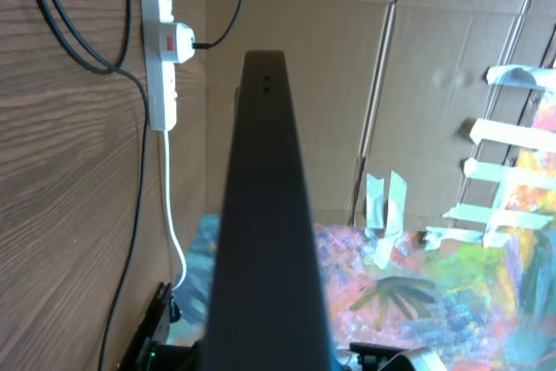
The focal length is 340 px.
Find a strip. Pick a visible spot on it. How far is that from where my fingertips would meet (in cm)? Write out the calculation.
Where the fingertips would meet: at (267, 304), depth ≈ 9.5 cm
Strip: at (470, 212), depth ≈ 99.8 cm
Ahead = object depth − fingertip depth = 99.8 − 9.5 = 90.3 cm
Right of the fingertips ≈ 60.0 cm
Down from the fingertips ≈ 4.6 cm
Total distance = √(ahead² + right² + down²) = √(90.3² + 60.0² + 4.6²) = 108.5 cm
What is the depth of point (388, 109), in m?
0.88
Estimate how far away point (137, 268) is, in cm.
49.1
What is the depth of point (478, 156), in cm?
92.7
